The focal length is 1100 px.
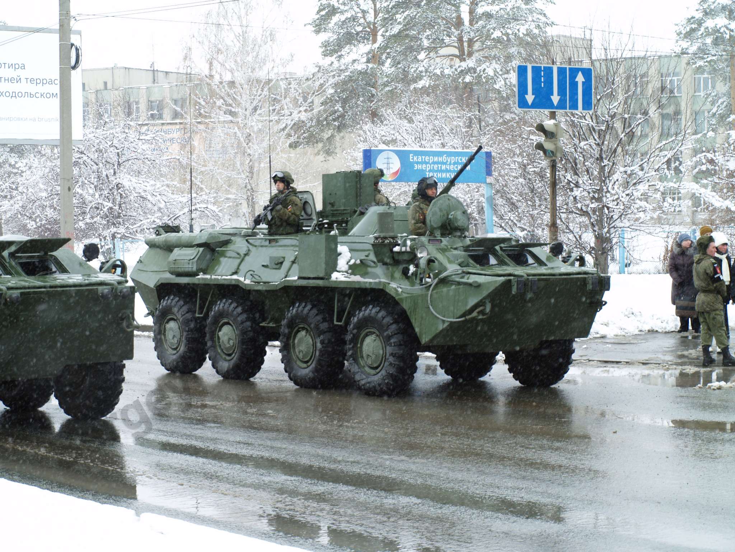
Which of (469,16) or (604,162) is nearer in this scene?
(604,162)

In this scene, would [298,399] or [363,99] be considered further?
[363,99]

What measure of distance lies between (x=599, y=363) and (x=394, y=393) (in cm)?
341

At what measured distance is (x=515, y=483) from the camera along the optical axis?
6.60 m

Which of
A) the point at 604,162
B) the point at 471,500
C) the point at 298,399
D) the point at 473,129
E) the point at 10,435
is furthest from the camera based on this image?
the point at 473,129

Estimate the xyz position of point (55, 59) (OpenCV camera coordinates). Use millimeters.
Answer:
(-7366, -5112, 26062)

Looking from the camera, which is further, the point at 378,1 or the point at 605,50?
the point at 378,1

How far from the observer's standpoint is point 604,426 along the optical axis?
8562 millimetres

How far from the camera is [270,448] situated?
7.83m

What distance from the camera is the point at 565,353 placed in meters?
11.1

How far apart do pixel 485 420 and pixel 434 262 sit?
1.77 metres

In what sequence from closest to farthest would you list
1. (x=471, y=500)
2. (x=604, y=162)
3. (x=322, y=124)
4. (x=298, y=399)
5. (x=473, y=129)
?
(x=471, y=500), (x=298, y=399), (x=604, y=162), (x=473, y=129), (x=322, y=124)

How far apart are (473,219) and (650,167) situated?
845cm

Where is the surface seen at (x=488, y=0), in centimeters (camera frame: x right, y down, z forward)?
(384, -871, 3491)

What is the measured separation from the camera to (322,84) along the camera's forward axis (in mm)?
37188

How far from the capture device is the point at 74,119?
26.7 meters

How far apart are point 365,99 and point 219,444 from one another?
96.8ft

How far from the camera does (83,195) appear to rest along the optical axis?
32094 mm

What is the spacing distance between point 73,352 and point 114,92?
40.8m

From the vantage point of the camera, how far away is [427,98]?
3341 centimetres

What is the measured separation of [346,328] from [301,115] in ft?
82.9

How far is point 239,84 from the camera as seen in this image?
3512cm

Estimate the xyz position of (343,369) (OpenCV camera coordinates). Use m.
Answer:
(-0.25, 0.97, 11.49)
